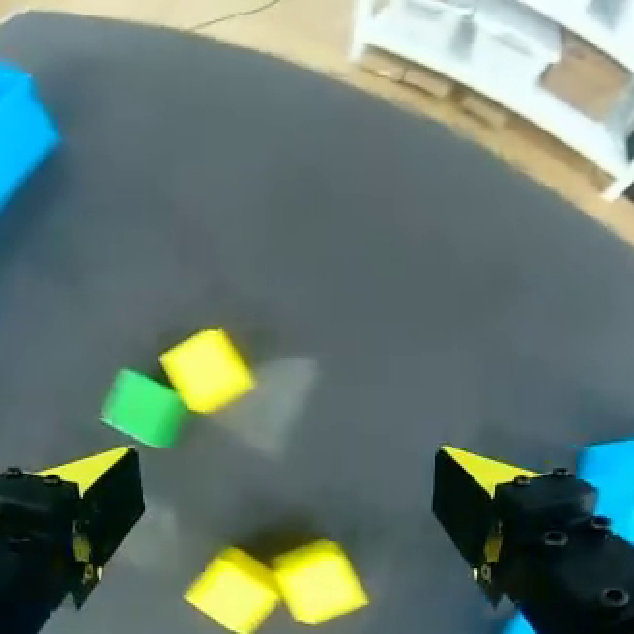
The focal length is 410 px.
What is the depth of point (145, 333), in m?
0.22
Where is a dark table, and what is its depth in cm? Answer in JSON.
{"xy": [443, 304], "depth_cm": 23.1}
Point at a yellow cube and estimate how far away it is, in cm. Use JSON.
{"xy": [209, 372], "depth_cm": 18.7}
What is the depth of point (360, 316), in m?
0.23
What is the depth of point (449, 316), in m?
0.23
